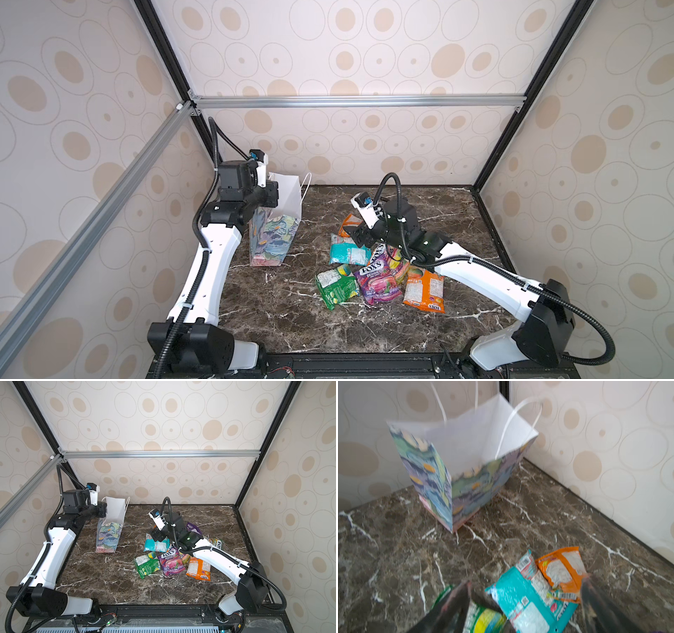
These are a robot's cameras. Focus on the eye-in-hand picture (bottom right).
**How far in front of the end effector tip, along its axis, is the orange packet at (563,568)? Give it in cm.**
The orange packet at (563,568): 15.9 centimeters.

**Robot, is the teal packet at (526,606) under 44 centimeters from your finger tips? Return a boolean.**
true

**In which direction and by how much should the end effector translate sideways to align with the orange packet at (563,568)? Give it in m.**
It comes to 0.085 meters right.

